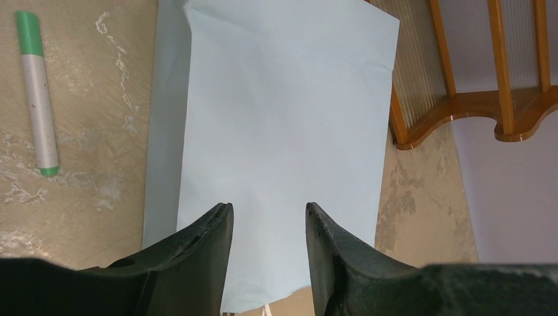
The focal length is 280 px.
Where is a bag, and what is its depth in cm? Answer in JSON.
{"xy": [283, 118], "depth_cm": 22.8}
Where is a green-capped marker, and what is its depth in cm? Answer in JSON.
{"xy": [38, 99], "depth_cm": 21.5}
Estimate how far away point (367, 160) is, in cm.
28.4
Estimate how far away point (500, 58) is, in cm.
33.3
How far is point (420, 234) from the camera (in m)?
0.581
